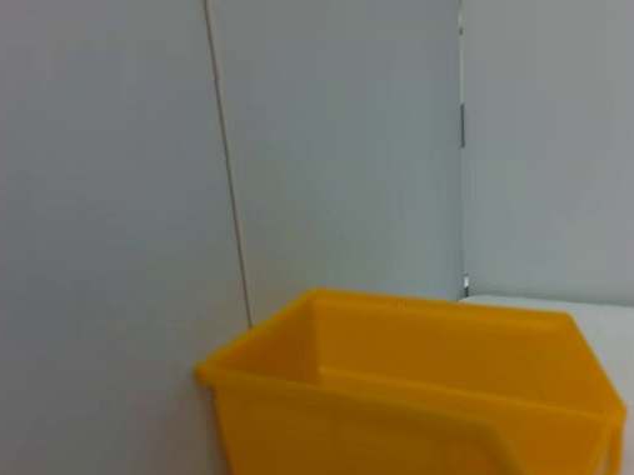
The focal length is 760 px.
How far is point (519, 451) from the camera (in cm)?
48.6
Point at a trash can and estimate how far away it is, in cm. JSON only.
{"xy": [424, 426], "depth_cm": 37.6}
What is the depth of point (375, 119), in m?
0.621
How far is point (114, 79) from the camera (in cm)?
37.8
